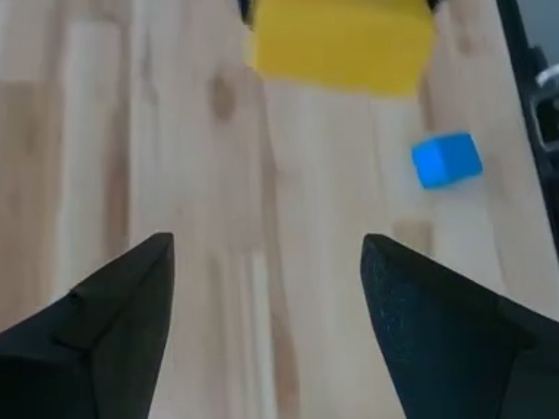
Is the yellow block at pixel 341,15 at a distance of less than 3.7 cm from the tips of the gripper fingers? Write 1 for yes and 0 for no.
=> 0
